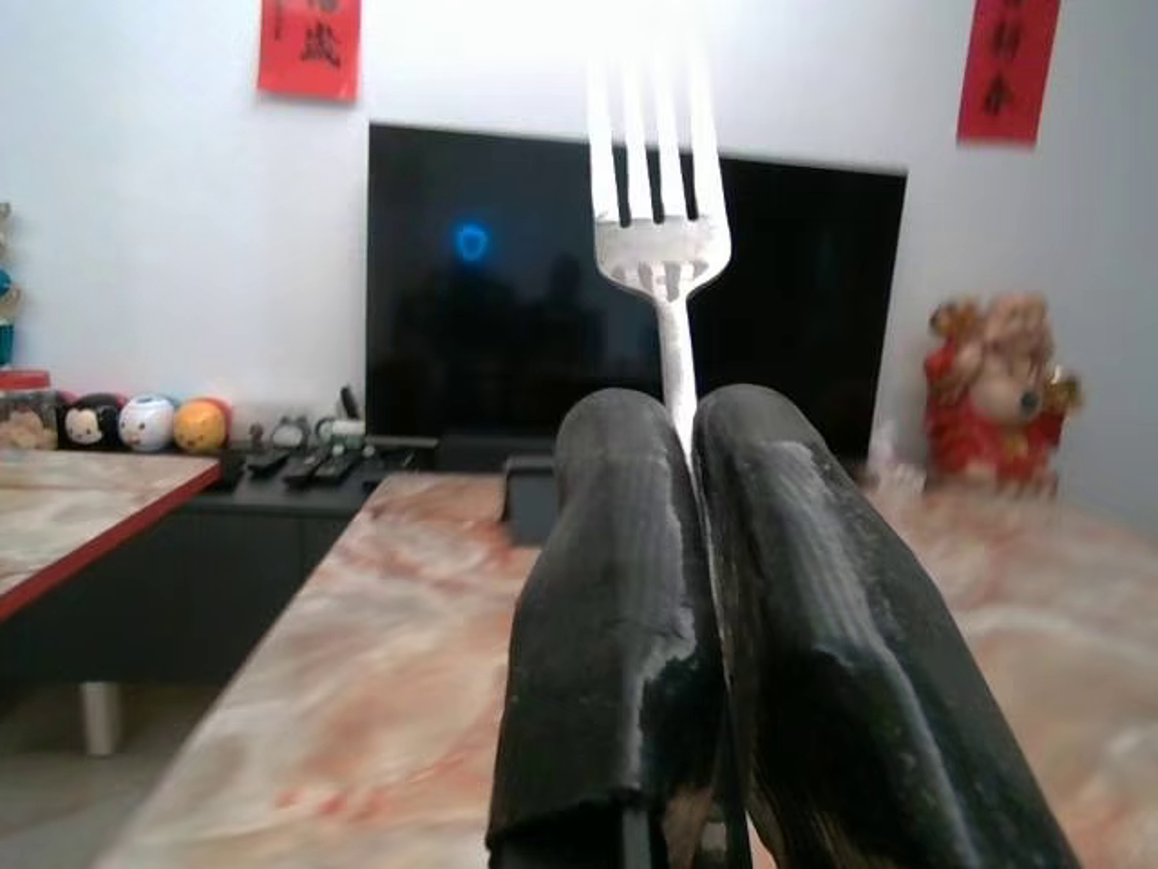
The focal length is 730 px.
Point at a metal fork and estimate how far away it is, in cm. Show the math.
Location: (661, 261)
Edges: (598, 261), (730, 250)
Size in the image = sqrt((730 - 598)^2 + (261 - 250)^2) = 132 px
Physical size ≈ 2.3 cm
Depth = focal length * physical size / size in the image = 730 * 2.3 / 132 = 12.7 cm
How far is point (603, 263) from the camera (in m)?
0.130
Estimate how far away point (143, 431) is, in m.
1.451
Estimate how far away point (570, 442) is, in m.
0.089
